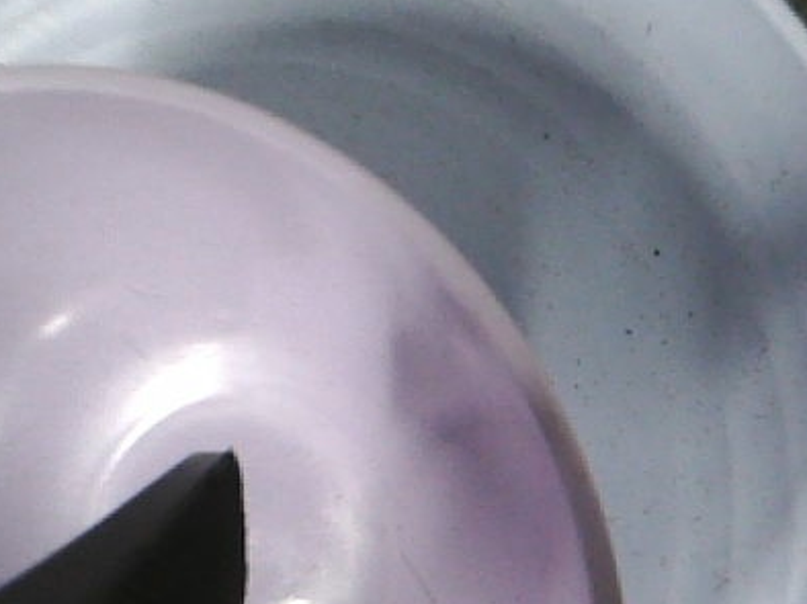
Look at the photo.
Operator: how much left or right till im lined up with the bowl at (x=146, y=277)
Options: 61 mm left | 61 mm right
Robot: 61 mm left
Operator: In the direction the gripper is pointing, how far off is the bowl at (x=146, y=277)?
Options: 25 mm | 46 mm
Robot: 46 mm
